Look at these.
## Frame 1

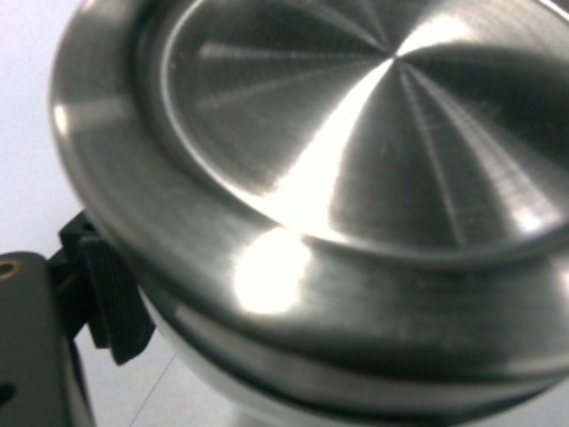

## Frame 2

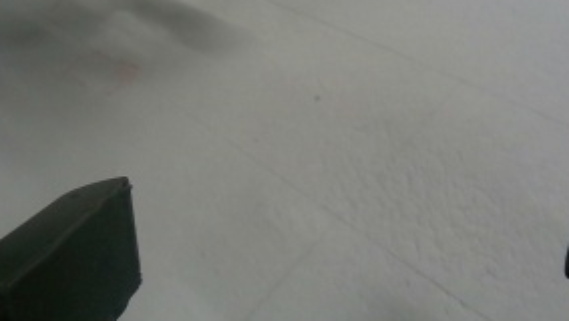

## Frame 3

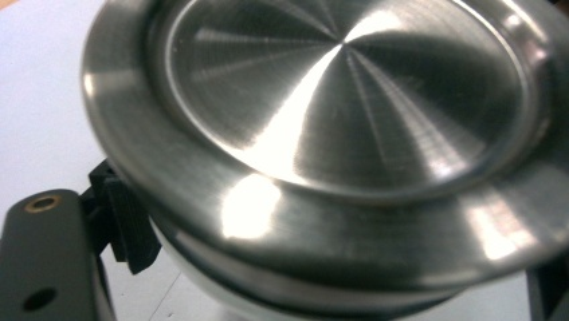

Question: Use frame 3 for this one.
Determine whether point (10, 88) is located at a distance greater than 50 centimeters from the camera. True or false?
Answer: false

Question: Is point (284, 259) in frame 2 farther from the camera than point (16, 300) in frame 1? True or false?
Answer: true

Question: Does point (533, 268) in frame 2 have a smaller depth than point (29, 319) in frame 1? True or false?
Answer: false

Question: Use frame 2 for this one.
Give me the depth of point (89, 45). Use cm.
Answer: 27.8

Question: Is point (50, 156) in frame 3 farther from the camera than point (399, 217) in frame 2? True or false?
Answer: true

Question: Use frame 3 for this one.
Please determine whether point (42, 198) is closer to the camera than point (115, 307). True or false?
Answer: true

